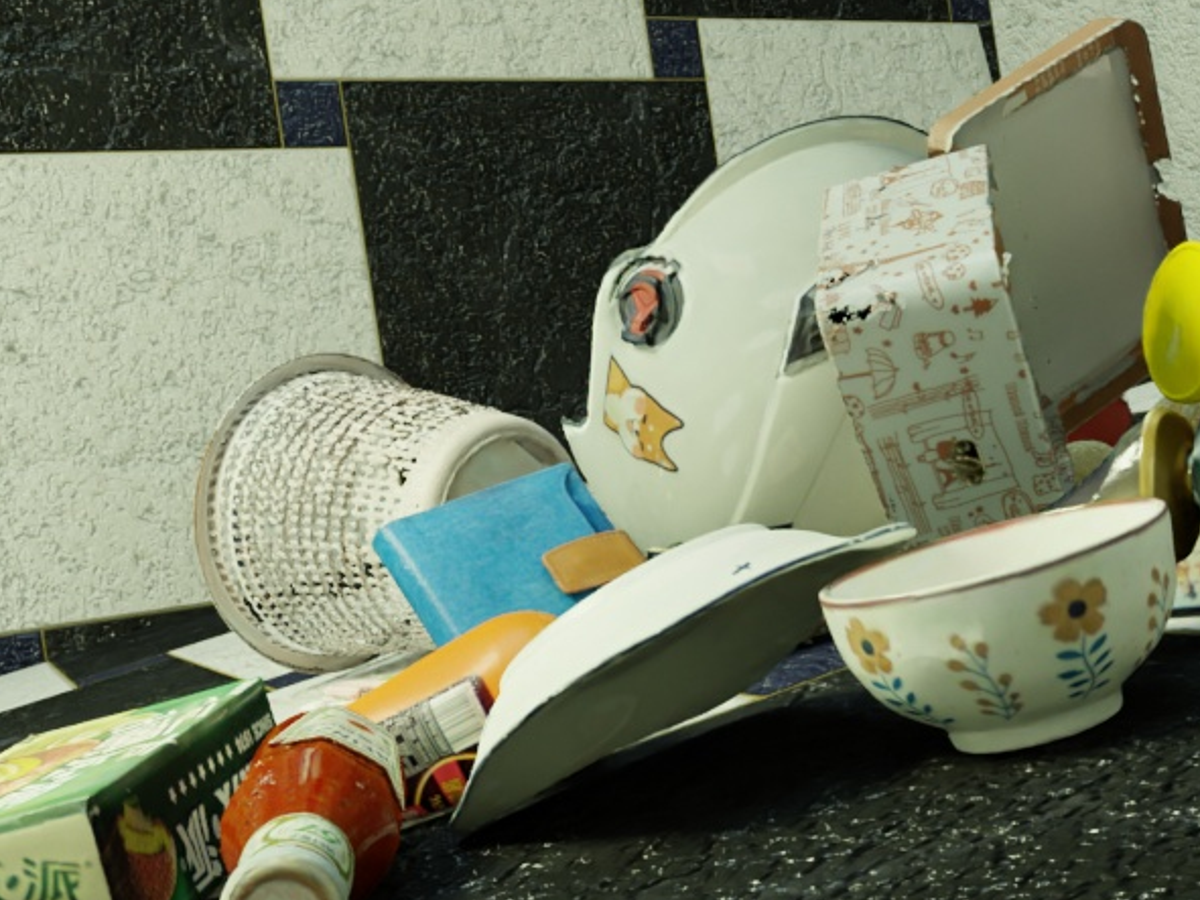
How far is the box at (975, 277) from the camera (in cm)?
85.2
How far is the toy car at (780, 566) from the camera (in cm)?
87.8
